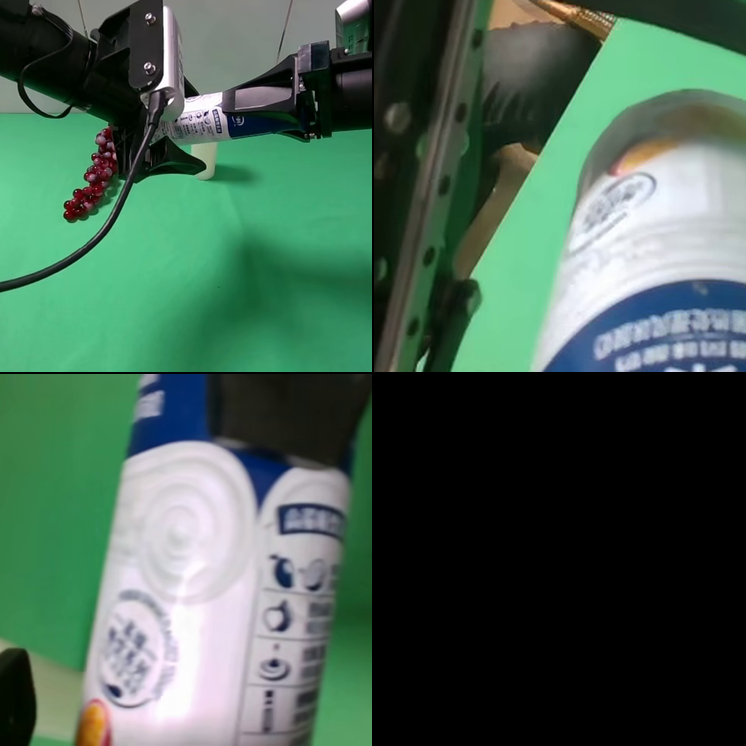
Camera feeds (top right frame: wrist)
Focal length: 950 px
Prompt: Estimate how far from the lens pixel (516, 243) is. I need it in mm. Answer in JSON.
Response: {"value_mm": 736}

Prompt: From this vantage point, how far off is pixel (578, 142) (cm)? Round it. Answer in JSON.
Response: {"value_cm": 72}

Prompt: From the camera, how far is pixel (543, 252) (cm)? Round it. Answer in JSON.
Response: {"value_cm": 70}

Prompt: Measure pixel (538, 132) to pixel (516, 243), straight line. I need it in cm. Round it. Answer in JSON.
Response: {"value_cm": 54}

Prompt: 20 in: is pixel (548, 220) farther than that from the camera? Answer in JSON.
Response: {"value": true}

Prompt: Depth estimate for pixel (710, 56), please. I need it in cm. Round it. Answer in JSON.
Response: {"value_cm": 63}

